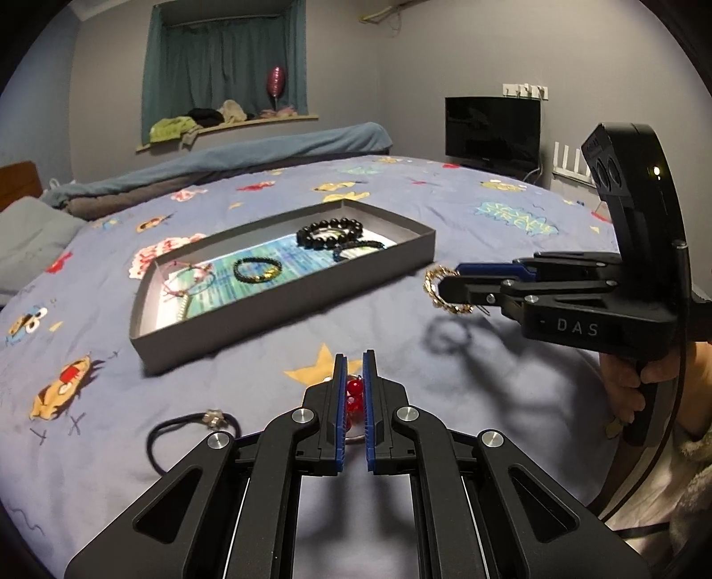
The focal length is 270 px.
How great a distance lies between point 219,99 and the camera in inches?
76.63

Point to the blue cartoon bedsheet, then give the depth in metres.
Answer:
(511,222), 0.392 metres

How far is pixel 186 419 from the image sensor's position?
0.127 meters

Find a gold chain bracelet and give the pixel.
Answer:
(430, 287)

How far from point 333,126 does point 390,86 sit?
2.268ft

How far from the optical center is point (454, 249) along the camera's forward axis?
0.979 feet

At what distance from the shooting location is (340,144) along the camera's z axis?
1.193 m

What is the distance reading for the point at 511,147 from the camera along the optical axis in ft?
4.016

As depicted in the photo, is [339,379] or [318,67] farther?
[318,67]

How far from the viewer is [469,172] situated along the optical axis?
32.43 inches

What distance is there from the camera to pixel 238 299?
17.9 cm

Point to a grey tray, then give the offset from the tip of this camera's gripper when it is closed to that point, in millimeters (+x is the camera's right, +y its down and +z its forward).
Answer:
(285, 307), offset (-54, -25, 72)

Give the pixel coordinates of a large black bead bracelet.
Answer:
[330, 232]

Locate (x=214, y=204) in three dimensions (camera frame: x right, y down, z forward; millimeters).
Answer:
(-372, -235, 623)

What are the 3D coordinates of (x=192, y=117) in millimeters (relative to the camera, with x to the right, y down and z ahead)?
(-1385, -1496, 1651)

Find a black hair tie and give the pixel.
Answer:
(191, 430)

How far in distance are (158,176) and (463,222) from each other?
1.168 m

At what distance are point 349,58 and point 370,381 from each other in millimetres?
2859

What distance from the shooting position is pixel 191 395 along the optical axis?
0.482 feet

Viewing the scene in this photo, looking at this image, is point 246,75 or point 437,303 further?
point 246,75

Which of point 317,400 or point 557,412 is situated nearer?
point 317,400

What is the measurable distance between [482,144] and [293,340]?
1744mm
